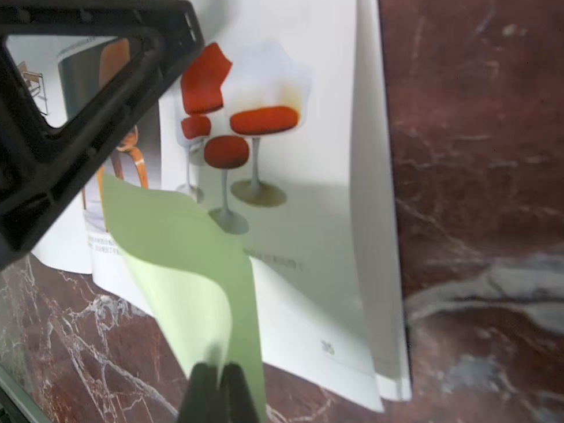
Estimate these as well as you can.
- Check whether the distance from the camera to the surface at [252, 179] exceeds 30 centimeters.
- Nope.
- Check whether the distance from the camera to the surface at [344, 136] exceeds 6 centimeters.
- Yep.
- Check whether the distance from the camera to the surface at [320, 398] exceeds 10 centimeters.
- Yep.
